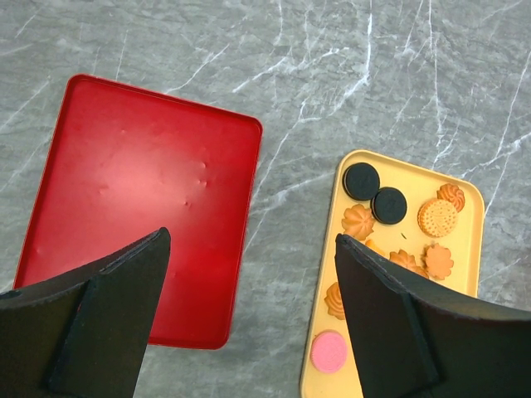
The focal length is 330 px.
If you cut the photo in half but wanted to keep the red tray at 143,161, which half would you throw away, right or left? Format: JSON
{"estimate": "right"}
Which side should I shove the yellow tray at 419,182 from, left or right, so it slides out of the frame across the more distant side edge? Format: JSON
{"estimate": "right"}
